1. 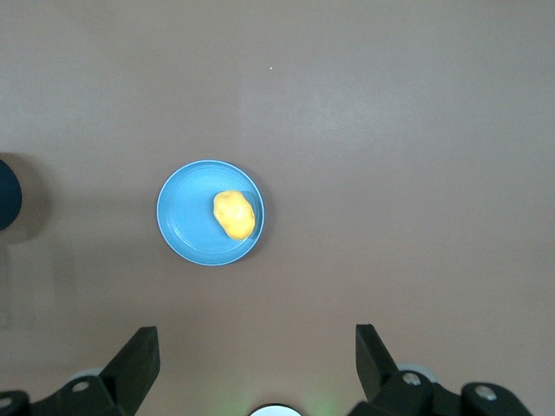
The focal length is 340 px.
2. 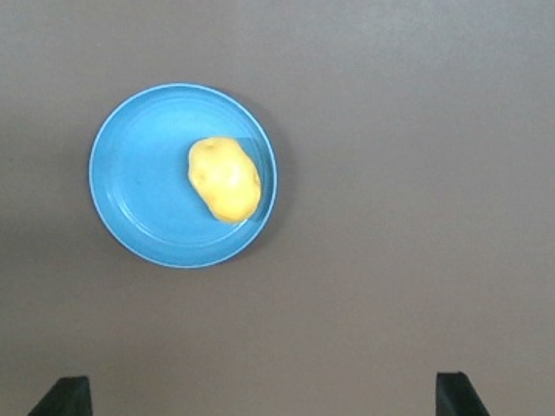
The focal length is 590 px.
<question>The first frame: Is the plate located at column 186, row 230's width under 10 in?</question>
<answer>Yes</answer>
